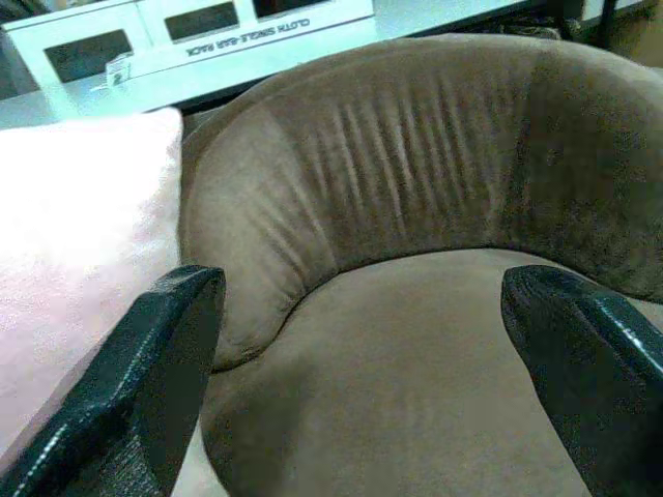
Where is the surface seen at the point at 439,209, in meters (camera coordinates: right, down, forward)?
(0.198, -0.064, 0.765)

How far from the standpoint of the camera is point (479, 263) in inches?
29.74

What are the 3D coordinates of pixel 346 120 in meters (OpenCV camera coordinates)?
(0.028, -0.219, 0.743)

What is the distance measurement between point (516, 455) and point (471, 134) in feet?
1.623

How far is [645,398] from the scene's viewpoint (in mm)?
61

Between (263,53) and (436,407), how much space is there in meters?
0.900

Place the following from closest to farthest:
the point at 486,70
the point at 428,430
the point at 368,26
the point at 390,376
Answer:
the point at 428,430
the point at 390,376
the point at 486,70
the point at 368,26

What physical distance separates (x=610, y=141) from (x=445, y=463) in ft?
1.612

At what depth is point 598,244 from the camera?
644mm

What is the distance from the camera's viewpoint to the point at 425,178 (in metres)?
0.750

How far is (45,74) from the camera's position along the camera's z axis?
129.2cm

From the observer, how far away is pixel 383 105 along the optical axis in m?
0.741

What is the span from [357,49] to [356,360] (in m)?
0.556

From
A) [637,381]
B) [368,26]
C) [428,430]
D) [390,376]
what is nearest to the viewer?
[637,381]

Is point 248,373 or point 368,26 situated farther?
point 368,26

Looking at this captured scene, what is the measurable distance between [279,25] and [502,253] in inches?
33.00

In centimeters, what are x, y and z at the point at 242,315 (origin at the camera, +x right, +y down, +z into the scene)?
(-13.2, 10.6, 63.7)

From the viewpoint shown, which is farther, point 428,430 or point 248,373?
point 248,373

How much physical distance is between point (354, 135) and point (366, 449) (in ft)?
1.639

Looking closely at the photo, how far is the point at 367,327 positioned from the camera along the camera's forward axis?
671 mm

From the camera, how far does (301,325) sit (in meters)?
0.718

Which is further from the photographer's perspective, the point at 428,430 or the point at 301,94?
the point at 301,94

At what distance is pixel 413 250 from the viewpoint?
0.804 m
